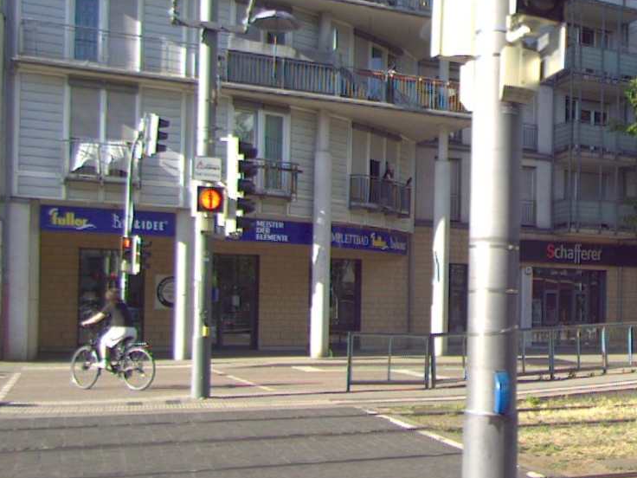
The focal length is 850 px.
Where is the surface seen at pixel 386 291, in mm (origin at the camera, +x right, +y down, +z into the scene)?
(2381, 1716, 29742)

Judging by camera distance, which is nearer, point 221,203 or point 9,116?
point 221,203

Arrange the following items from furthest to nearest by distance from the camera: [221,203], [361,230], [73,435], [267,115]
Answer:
1. [361,230]
2. [267,115]
3. [221,203]
4. [73,435]

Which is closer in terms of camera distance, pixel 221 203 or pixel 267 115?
pixel 221 203

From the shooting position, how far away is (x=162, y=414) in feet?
37.6

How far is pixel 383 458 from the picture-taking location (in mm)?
8153

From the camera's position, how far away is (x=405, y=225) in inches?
1155

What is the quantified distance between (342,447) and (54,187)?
16494 millimetres

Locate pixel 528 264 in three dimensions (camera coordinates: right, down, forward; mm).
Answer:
(7807, 884, 31217)

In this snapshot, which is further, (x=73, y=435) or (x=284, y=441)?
(x=73, y=435)

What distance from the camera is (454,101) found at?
13.7ft

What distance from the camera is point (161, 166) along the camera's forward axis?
955 inches

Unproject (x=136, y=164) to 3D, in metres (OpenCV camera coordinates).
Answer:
(-4.53, -1.82, 24.03)

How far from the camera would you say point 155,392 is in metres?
14.7

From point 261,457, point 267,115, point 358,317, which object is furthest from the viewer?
point 358,317

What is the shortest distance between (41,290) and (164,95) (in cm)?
696

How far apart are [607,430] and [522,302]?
2166cm

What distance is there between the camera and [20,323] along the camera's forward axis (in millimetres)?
23204

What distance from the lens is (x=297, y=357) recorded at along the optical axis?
953 inches

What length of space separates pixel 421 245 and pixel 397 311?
239cm

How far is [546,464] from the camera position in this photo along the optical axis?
24.6ft

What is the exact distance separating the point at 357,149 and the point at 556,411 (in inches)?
654

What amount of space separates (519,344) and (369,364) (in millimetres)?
9916
